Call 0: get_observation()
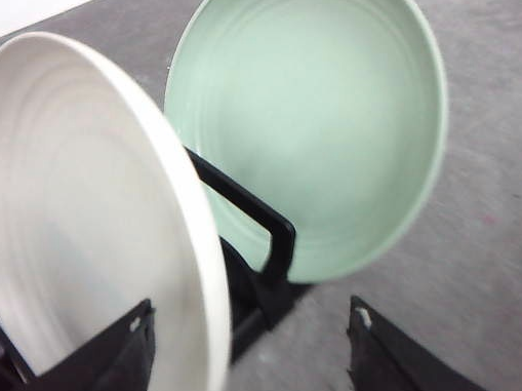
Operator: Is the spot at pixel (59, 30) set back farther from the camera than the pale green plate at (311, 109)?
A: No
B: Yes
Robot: B
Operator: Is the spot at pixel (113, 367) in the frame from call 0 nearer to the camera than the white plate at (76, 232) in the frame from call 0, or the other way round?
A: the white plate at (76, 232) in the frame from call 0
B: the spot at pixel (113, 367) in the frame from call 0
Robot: B
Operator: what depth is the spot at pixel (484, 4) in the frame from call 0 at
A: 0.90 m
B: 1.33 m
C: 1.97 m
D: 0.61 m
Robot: D
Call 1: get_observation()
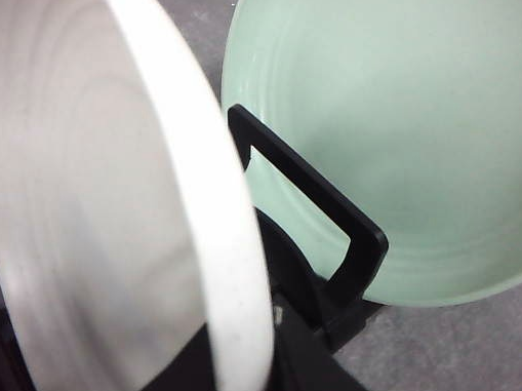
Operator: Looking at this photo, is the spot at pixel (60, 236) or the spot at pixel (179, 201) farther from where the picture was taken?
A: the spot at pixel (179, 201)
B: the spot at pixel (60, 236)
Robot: B
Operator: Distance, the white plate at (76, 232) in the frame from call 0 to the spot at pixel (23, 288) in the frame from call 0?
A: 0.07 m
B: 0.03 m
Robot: A
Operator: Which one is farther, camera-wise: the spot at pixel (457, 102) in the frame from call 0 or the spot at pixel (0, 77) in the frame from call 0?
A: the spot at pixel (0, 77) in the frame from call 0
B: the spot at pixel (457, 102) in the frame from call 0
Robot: B
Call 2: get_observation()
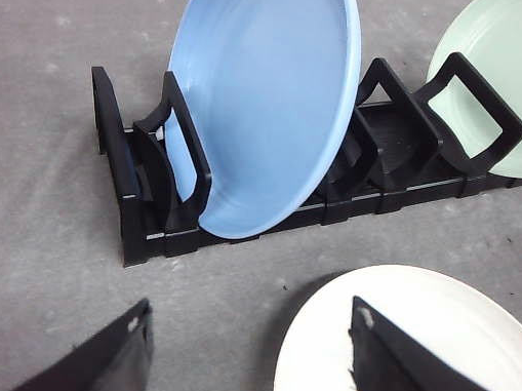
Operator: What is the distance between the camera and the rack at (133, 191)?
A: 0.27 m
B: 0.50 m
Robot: A
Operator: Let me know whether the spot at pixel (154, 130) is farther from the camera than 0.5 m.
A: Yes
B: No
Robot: B
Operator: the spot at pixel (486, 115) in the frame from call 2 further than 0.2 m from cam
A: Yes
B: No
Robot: A
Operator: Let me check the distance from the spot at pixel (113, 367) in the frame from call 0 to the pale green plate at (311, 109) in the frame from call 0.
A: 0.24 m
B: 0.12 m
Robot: A
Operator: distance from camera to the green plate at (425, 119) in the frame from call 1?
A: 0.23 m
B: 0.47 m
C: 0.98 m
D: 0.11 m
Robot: A
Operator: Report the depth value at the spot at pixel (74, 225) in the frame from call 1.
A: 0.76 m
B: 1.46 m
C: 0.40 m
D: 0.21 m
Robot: D
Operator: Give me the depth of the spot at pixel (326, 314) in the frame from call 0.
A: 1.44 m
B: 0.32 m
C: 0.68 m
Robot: B
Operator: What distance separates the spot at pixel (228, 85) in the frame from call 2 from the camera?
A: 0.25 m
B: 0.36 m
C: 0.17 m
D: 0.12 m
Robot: B
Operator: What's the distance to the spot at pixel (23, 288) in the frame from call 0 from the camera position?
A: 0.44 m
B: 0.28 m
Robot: B
